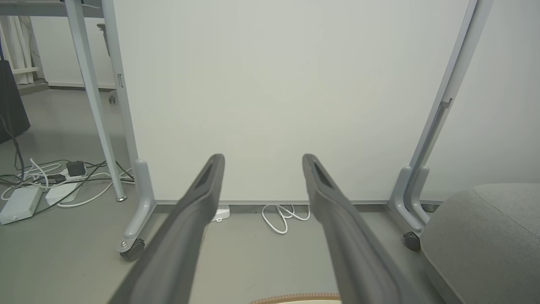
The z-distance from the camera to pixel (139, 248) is 61.5 cm.
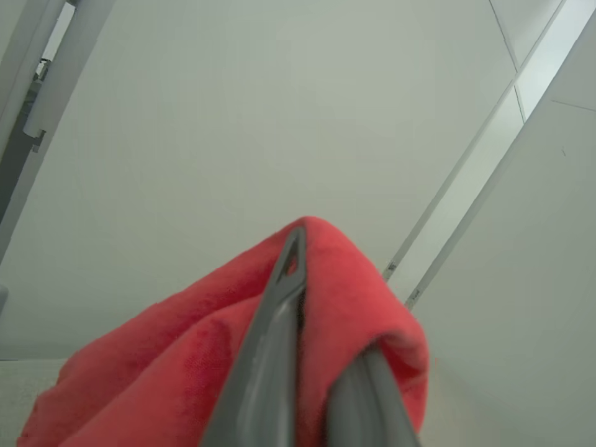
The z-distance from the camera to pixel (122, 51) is 42.4 cm.
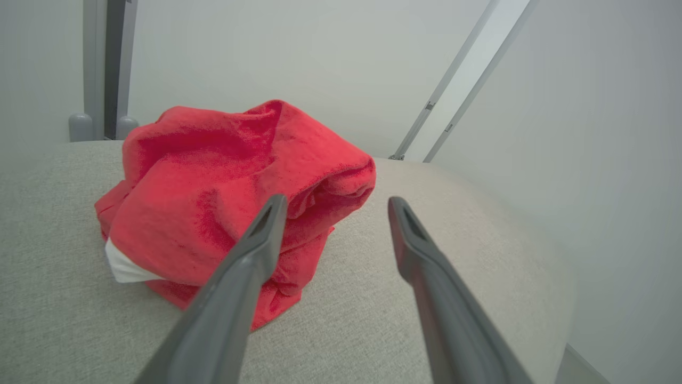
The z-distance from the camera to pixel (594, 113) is 67.6 cm.
